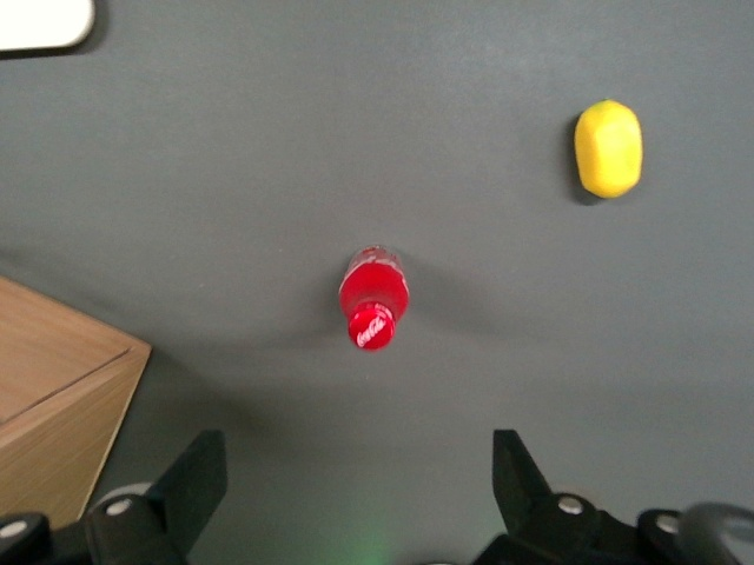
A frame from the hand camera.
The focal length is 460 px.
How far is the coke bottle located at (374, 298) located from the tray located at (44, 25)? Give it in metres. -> About 0.393 metres apart.
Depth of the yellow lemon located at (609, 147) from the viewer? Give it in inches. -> 15.0 inches, roughly.
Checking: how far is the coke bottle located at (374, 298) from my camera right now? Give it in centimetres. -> Around 29.5 centimetres.
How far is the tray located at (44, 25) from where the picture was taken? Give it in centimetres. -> Its depth is about 39.9 centimetres.
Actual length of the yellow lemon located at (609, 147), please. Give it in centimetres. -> Roughly 8.4 centimetres.
